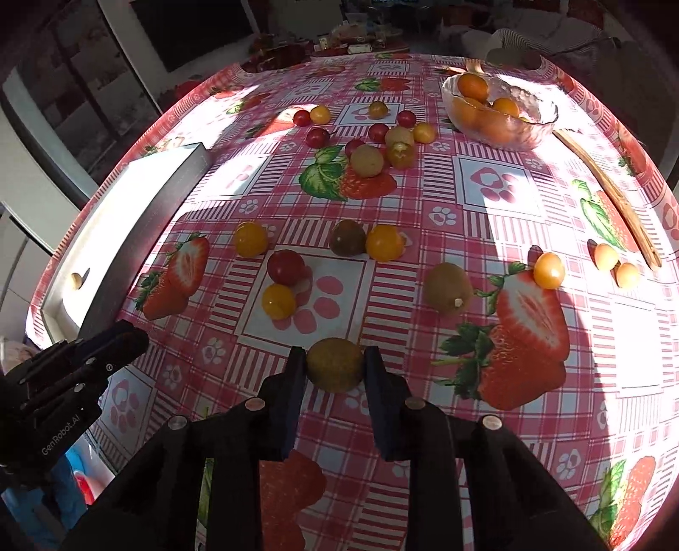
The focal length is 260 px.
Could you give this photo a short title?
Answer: Robot gripper picking up fruit
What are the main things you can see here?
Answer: Small round fruits, glass bowl, tray, tablecloth, grippers
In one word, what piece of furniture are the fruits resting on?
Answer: Table
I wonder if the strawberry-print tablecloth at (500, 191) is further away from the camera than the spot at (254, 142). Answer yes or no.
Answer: no
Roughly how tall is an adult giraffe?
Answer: About 4.5 to 5.5 metres
